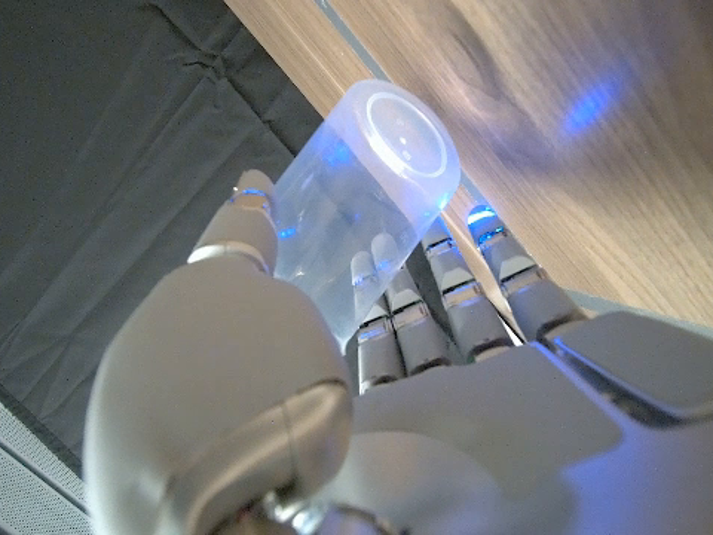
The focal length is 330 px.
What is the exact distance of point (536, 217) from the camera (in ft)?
0.676

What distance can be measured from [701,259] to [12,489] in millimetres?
1807

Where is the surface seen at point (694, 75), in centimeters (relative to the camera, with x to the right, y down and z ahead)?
(8.8, -4.6, 9.1)

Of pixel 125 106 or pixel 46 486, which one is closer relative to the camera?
pixel 125 106

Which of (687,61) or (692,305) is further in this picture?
(692,305)

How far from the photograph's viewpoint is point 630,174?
0.129m

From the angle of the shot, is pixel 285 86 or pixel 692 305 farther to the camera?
pixel 285 86

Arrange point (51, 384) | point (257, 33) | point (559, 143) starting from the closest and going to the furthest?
point (559, 143) → point (257, 33) → point (51, 384)

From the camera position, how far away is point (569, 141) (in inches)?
5.58

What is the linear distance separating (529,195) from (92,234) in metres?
0.729

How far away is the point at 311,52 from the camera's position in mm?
327

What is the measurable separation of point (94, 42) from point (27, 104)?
166 mm

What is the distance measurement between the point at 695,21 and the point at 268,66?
1.893ft

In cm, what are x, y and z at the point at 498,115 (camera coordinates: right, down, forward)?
(6.9, -6.8, 16.6)

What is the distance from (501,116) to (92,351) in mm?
804

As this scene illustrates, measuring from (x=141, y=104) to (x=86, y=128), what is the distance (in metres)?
0.112

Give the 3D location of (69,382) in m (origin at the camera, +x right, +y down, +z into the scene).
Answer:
(-0.593, 0.219, 0.652)

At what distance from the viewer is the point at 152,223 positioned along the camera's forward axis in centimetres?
60.7

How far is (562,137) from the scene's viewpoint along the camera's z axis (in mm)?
143

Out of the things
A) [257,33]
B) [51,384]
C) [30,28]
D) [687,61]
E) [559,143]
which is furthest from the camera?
[51,384]

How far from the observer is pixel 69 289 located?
62.8 centimetres

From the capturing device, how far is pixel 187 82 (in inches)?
21.98

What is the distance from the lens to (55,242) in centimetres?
61.5
